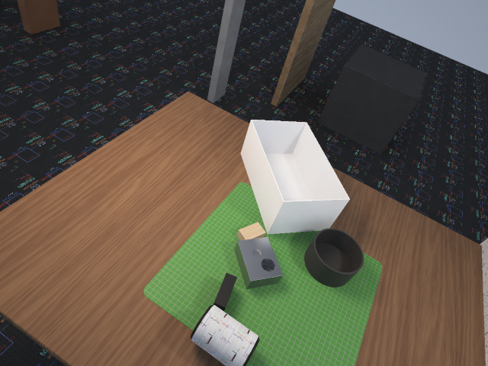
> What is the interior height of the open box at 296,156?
About 5 inches.
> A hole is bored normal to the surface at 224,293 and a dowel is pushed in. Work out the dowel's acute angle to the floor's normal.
About 0°.
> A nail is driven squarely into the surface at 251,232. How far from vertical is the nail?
About 0°.
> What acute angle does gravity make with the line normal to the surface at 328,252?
About 0°.
